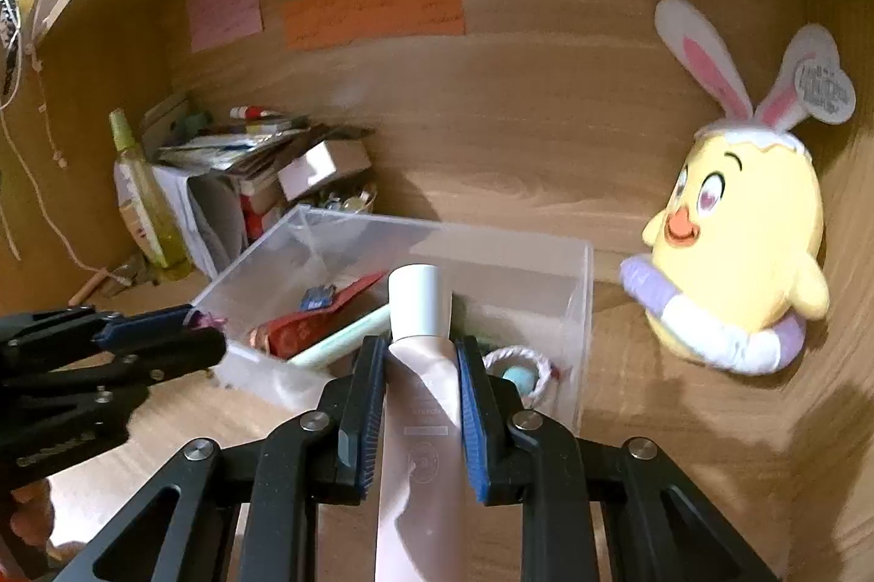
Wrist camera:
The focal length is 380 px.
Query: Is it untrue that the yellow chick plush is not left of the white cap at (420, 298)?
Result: no
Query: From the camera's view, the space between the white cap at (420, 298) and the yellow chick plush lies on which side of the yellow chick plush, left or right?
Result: left
